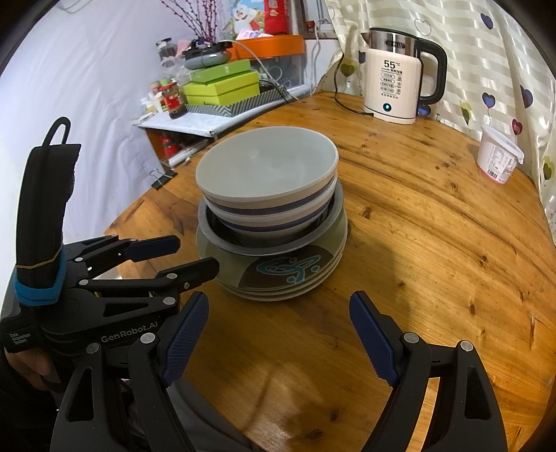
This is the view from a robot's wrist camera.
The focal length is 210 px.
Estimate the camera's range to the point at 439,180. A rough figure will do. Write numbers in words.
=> twenty-six centimetres
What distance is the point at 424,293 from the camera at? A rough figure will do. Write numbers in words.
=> seventeen centimetres
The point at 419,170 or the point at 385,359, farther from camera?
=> the point at 419,170
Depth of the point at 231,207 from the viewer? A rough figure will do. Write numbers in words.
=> thirteen centimetres
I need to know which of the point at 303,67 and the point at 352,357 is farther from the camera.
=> the point at 303,67
